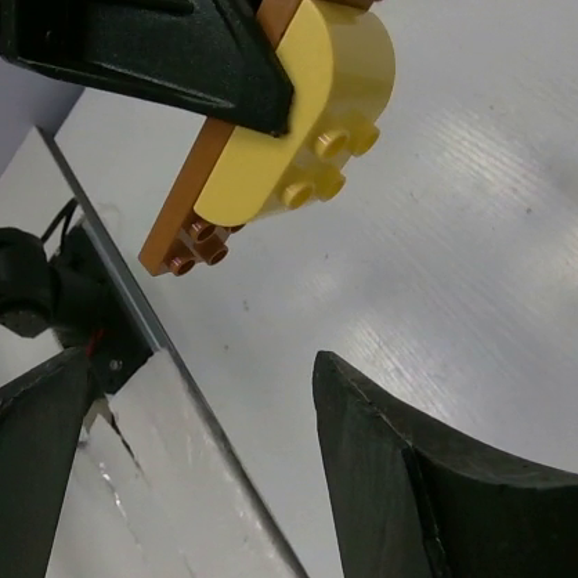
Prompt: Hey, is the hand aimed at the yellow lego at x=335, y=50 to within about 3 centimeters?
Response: nope

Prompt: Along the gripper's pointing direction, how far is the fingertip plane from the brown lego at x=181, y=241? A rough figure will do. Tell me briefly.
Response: 4 centimeters ahead.

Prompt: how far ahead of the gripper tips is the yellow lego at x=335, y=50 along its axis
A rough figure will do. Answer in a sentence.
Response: That'd be 4 centimeters.

